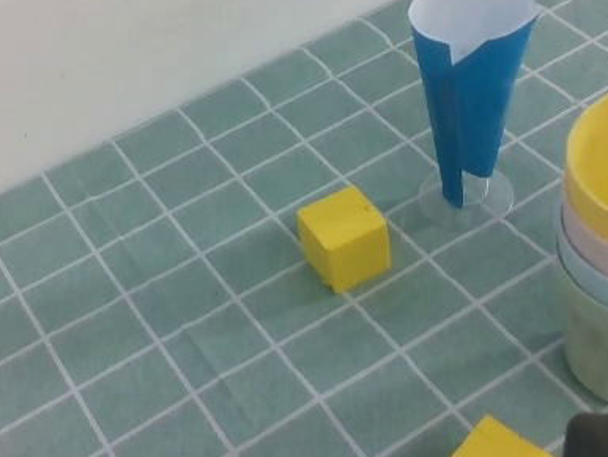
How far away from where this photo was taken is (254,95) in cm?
66.8

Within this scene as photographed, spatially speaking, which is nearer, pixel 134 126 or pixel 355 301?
pixel 355 301

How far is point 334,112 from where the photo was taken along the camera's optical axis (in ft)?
2.11

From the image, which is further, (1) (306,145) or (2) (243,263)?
(1) (306,145)

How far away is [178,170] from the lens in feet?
2.04

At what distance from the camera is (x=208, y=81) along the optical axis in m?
0.67

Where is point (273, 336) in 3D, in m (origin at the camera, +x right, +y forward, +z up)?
(-0.017, 0.516, -0.058)

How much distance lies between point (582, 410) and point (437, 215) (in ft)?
0.49

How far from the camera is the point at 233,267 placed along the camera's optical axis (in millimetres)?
556

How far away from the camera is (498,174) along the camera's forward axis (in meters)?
0.58

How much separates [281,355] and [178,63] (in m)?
0.24

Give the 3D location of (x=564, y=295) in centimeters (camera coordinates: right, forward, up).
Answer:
(11.8, 44.1, -3.0)

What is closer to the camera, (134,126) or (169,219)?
(169,219)

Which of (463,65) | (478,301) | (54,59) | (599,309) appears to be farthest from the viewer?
(54,59)

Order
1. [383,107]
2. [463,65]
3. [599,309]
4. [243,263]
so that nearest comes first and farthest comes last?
[599,309]
[463,65]
[243,263]
[383,107]

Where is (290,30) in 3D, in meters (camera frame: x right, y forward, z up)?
(-0.010, 0.691, 0.142)

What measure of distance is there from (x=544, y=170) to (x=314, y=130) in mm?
150

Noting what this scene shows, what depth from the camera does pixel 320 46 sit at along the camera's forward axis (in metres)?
0.70

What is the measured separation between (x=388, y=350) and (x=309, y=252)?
7.4 centimetres

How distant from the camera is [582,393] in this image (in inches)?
18.55

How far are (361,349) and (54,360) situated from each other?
0.17 m

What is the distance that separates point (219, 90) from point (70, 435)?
28.4 centimetres

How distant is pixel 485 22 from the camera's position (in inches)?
18.39
